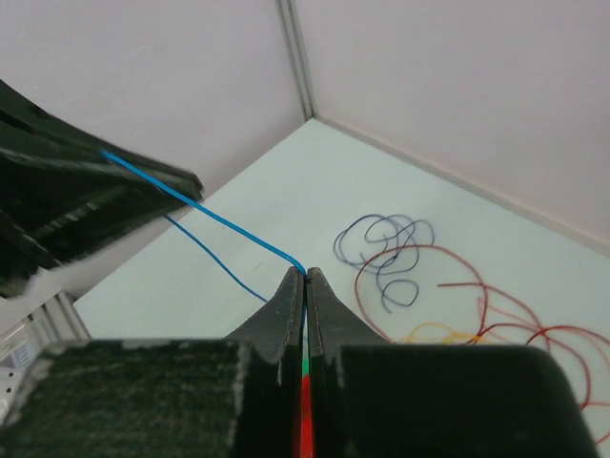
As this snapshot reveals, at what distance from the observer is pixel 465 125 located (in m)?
0.669

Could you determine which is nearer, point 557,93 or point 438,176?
point 557,93

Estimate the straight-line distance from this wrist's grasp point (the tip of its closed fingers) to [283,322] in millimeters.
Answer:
61

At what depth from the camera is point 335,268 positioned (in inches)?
27.00

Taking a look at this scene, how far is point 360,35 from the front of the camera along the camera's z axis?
2.332ft

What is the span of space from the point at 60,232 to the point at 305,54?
2.655ft

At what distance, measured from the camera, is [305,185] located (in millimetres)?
835

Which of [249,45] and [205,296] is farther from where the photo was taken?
[249,45]

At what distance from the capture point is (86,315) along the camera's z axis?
73.4 centimetres

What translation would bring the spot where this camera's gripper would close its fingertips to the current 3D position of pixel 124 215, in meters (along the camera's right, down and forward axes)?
(-0.096, -0.025, 0.045)

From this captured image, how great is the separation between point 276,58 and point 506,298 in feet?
2.277

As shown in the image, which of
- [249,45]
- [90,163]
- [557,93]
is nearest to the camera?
[90,163]

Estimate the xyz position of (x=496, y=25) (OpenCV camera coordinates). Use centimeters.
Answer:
(26.3, -29.0, 51.9)

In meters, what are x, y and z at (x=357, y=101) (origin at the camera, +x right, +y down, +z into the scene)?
(0.110, -0.294, 0.844)

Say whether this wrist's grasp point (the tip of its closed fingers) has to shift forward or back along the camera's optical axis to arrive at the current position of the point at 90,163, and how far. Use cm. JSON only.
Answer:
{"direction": "forward", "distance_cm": 2.6}

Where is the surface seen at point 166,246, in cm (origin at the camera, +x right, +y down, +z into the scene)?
(-30.9, 3.3, 80.4)

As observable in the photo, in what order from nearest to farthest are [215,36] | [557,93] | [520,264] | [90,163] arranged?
[90,163]
[557,93]
[520,264]
[215,36]

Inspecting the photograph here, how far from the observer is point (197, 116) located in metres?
0.800

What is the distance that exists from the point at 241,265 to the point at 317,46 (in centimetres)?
50.8

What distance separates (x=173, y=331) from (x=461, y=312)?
49.8 centimetres

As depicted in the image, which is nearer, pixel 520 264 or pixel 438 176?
pixel 520 264

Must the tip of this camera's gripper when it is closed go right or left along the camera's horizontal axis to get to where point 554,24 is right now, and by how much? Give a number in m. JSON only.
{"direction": "right", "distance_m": 0.312}

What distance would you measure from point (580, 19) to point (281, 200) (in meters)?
0.571

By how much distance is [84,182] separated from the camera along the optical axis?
0.176 meters

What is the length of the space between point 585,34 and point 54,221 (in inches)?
23.06

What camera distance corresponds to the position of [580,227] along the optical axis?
0.629 metres

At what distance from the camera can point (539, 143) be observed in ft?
1.925
